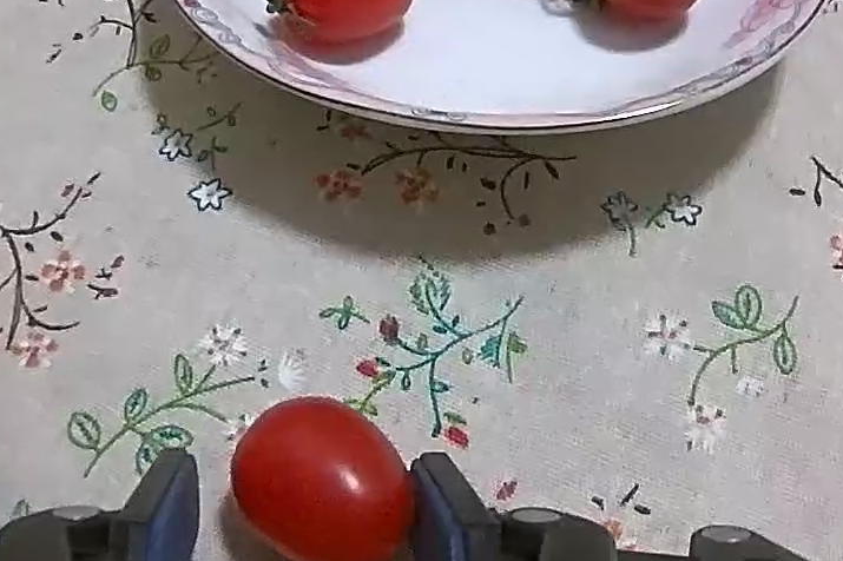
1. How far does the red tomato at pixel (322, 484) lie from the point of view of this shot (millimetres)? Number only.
132
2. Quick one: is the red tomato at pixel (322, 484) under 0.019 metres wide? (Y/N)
N
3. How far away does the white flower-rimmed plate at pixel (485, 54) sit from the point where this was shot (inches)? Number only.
8.2
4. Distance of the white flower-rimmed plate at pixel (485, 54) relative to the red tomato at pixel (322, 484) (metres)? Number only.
0.123
